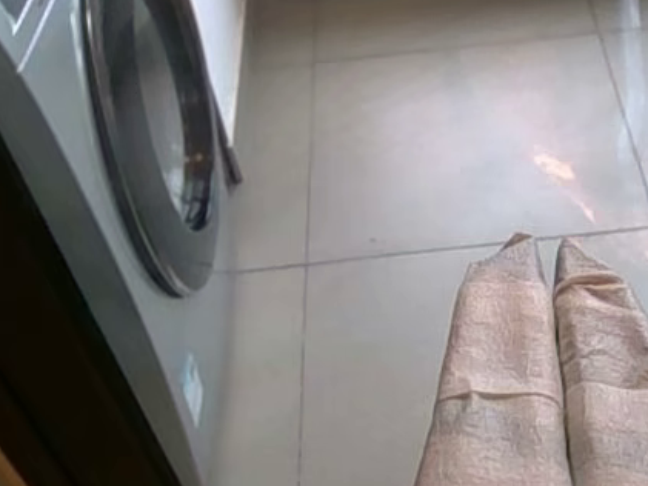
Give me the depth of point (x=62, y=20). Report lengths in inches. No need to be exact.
40 in
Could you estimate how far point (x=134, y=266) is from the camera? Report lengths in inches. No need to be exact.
44 in
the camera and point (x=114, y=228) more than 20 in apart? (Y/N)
Y
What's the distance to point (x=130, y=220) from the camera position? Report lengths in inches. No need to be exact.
43 in
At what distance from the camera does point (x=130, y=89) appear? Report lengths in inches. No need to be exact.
43 in
